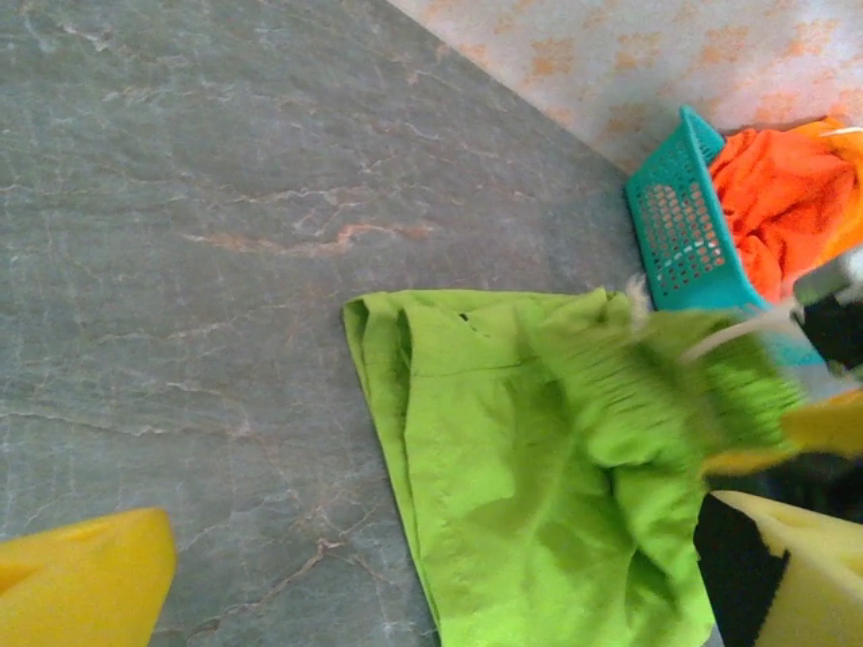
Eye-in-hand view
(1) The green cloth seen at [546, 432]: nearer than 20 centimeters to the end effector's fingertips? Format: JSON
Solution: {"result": false}
